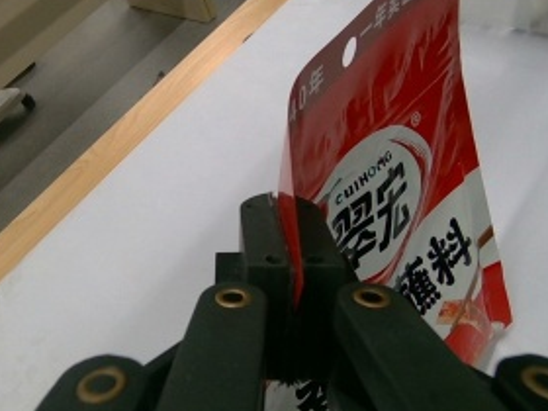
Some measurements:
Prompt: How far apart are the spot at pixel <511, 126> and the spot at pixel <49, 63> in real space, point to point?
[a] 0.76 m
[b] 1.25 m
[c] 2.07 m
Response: [c]

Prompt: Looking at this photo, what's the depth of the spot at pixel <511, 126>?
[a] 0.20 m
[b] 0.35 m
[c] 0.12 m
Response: [b]

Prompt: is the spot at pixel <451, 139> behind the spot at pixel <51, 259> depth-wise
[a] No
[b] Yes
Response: [a]

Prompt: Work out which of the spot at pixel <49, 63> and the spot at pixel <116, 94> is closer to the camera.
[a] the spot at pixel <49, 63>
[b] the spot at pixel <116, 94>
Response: [b]

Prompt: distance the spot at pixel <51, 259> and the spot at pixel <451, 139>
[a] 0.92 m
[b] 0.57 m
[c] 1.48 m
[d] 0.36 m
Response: [d]

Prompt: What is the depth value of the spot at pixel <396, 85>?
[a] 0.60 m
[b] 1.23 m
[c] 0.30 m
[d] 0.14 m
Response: [d]

